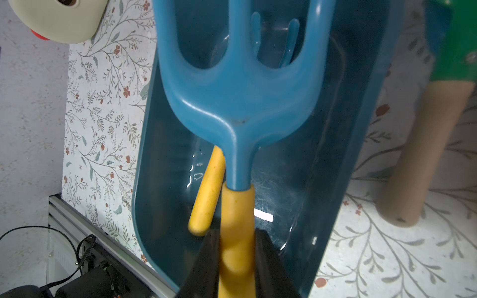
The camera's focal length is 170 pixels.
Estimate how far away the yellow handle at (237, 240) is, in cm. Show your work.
Real span ≈ 1.6 cm
Edge pixels: (220, 240), (254, 240)
Apparent span = 254 - 220 = 34 px
Depth = focal length × real span / apparent span = 170 × 1.6 / 34 = 8.0 cm
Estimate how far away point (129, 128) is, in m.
0.278
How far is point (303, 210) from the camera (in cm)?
15.4
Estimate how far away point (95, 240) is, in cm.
32.7
